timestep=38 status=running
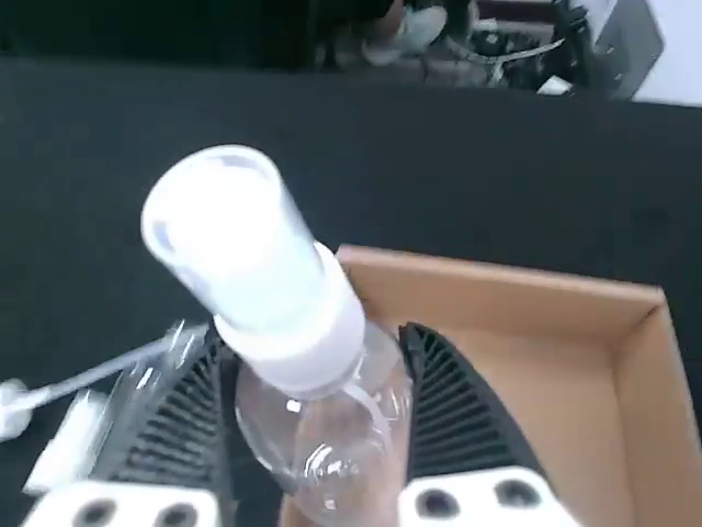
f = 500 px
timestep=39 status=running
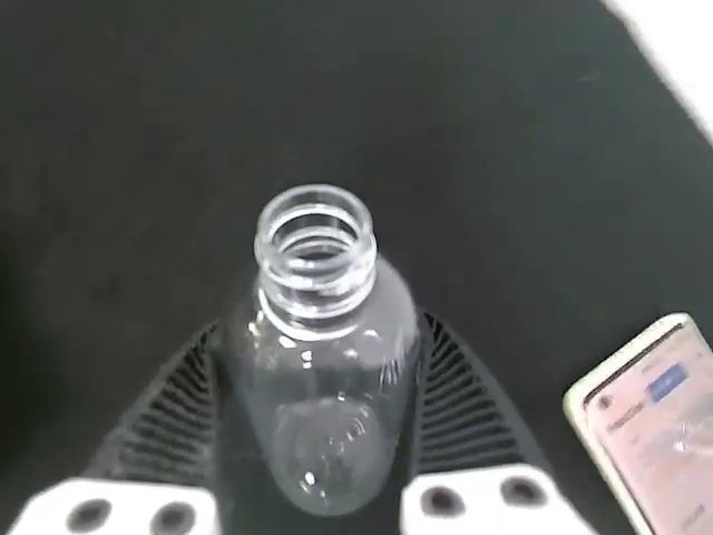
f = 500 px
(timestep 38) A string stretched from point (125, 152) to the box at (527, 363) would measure 28.4 centimeters.
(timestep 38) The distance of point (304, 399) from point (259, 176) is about 5.7 centimeters.
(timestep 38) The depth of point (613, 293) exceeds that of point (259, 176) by 17.0 centimeters.
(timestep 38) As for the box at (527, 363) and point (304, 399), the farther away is the box at (527, 363).
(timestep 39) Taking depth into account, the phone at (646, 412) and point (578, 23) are 18.2 centimeters apart.
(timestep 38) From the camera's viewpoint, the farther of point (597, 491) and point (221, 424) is point (597, 491).
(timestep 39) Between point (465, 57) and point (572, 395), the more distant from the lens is point (465, 57).
